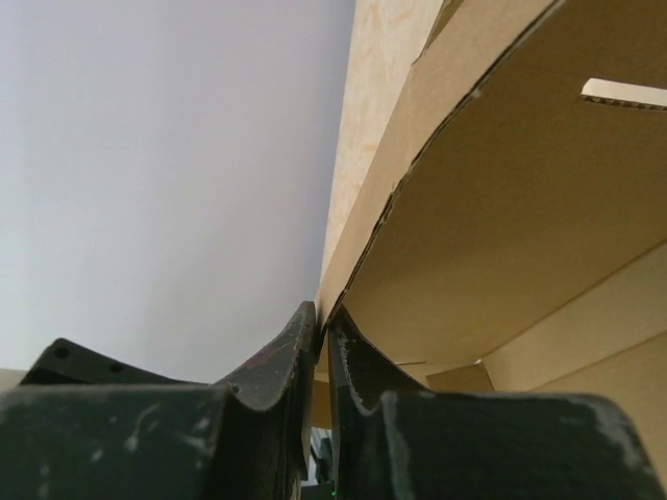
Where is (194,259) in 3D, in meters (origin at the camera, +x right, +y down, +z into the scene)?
(-0.232, 0.011, 0.682)

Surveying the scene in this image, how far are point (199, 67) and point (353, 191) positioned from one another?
0.305m

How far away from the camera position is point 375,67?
0.503 m

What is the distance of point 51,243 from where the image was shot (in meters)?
0.619

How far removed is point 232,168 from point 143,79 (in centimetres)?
17.8

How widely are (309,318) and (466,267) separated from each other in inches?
3.26

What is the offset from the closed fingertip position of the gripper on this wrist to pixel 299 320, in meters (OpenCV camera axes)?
(-0.006, -0.001, -0.029)

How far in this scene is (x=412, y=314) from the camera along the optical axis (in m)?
0.194

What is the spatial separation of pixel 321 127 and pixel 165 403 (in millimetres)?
681

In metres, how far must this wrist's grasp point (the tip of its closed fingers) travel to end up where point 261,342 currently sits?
0.632

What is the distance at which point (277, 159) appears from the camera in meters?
0.673

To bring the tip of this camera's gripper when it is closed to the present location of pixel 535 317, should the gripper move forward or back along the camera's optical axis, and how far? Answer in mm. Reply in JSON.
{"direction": "forward", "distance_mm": 71}

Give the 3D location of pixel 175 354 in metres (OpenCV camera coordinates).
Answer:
(-0.278, 0.178, 0.716)

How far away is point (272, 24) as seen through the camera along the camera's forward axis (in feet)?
2.028

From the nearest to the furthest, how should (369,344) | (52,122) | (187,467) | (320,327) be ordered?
(187,467) → (369,344) → (320,327) → (52,122)

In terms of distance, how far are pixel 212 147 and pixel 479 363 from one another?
0.533 m

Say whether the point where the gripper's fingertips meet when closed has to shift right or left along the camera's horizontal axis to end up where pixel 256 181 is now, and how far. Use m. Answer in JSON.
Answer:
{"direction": "left", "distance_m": 0.122}

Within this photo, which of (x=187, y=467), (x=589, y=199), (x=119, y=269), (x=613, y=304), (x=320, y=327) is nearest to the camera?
(x=187, y=467)

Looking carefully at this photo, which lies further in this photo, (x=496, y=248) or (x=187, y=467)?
(x=496, y=248)

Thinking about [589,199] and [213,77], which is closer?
[589,199]

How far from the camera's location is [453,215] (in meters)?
0.148

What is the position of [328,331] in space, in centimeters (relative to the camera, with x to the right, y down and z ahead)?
(-0.1, 2.4, 12.4)

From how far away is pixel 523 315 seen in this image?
0.706 ft

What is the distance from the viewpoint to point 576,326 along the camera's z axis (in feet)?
0.702

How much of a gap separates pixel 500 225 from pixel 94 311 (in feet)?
2.260

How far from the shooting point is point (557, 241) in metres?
0.167

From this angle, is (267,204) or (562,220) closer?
(562,220)
